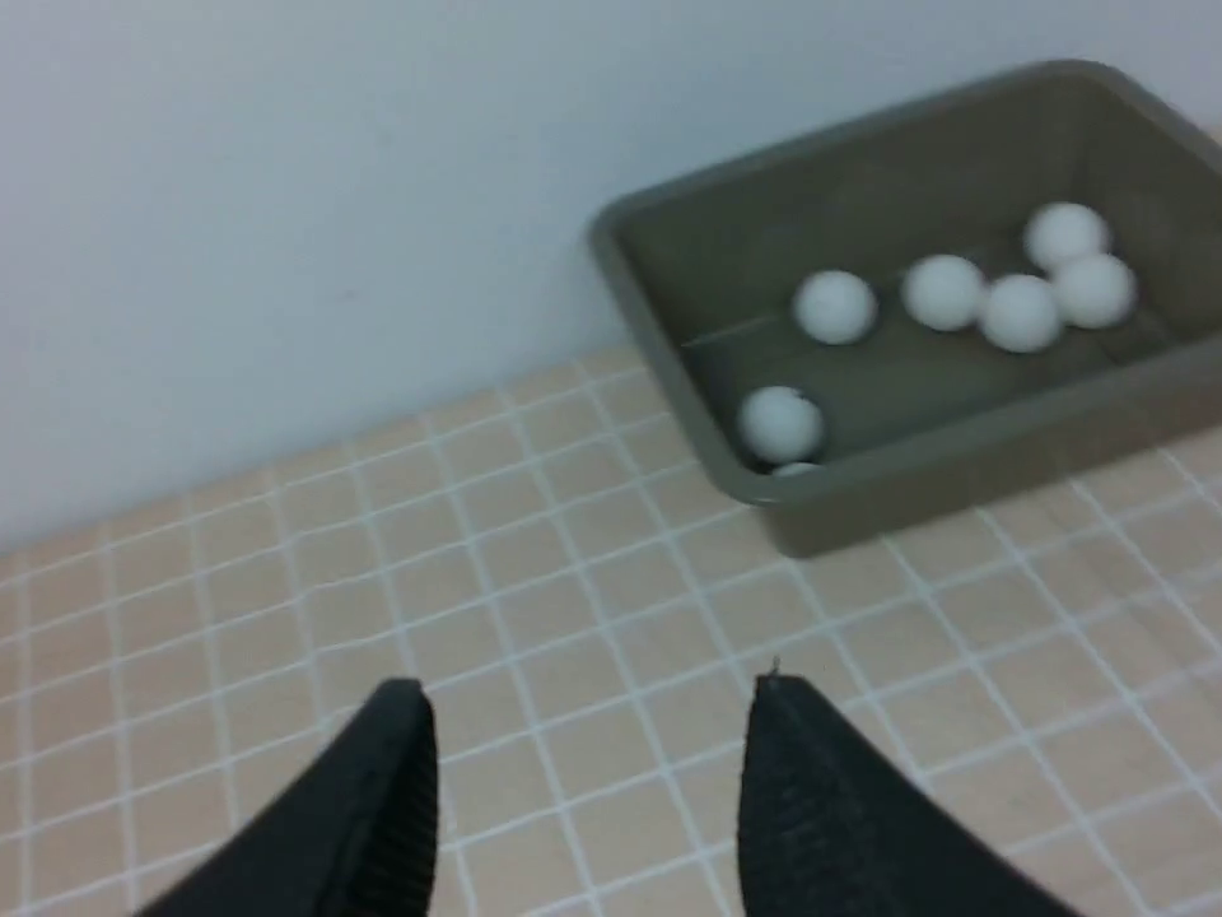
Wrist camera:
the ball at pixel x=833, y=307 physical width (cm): 4.4
